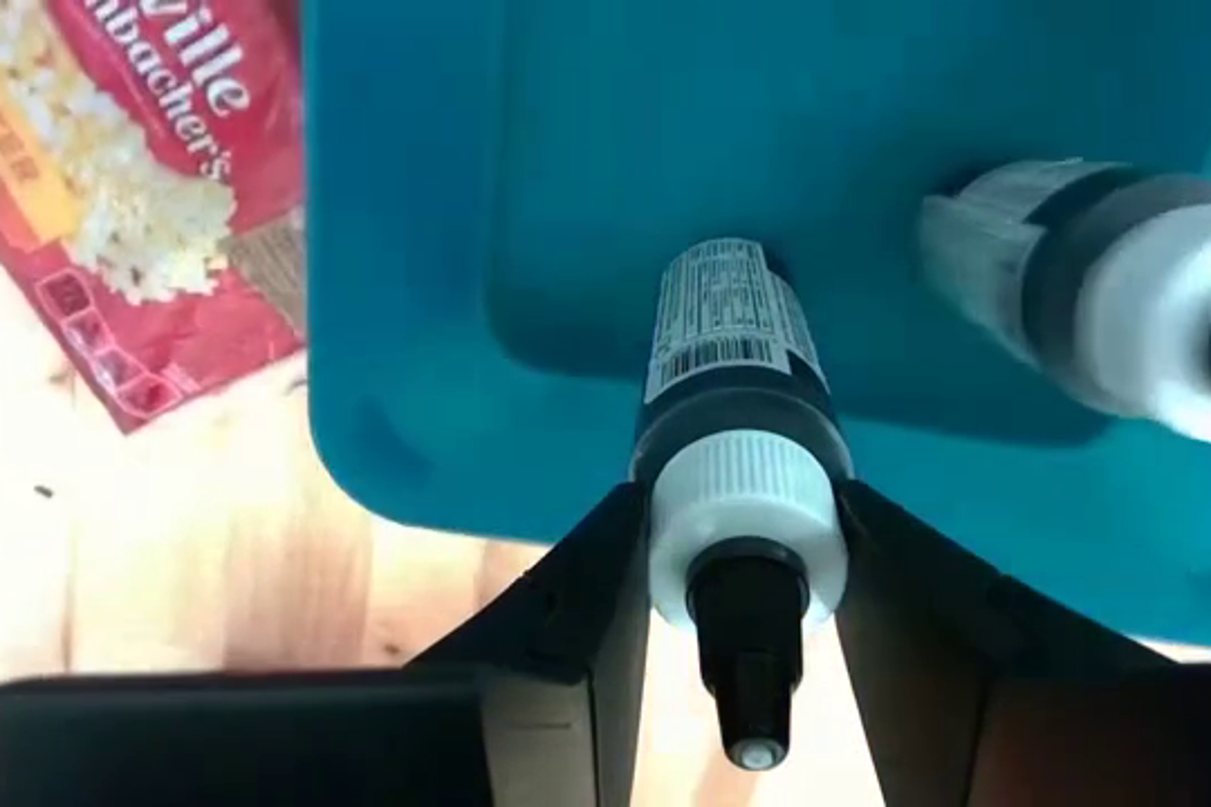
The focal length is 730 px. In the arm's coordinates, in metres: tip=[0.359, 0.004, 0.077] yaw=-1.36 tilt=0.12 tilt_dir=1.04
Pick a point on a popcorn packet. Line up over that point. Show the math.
Popcorn packet: at (153, 182)
Where the gripper would land: (755, 520)
Gap right in the picture ~ -0.139 m
Gap up in the picture ~ 0.049 m
Picture right, in the arm's axes = (cos(yaw), sin(yaw)) = (cos(-1.36), sin(-1.36)) = (0.209, -0.978)
Picture up, in the arm's axes = (-sin(yaw), cos(yaw)) = (0.978, 0.209)
Move = gap right * picture right + gap up * picture up = -0.139 * (0.209, -0.978) + 0.049 * (0.978, 0.209) = (0.019, 0.146) m
Target = tip + move = (0.359, 0.004) + (0.019, 0.146) = (0.378, 0.150) m
Distance to move = sqrt(0.019**2 + 0.146**2) = 0.147 m
Lined up before the move (within 0.02 m)? 0.147 >= 0.02, so no
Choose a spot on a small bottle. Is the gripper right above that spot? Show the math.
Small bottle: at (729, 449)
Where the gripper would land: (755, 520)
Gap right in the picture ~ -0.004 m
Gap up in the picture ~ 0.016 m
Picture right, in the arm's axes = (cos(yaw), sin(yaw)) = (cos(-1.36), sin(-1.36)) = (0.209, -0.978)
Picture up, in the arm's axes = (-sin(yaw), cos(yaw)) = (0.978, 0.209)
Move = gap right * picture right + gap up * picture up = -0.004 * (0.209, -0.978) + 0.016 * (0.978, 0.209) = (0.015, 0.007) m
Target = tip + move = (0.359, 0.004) + (0.015, 0.007) = (0.374, 0.011) m
Distance to move = sqrt(0.015**2 + 0.007**2) = 0.017 m
Lined up (within 0.02 m)? 0.017 < 0.02, so yes
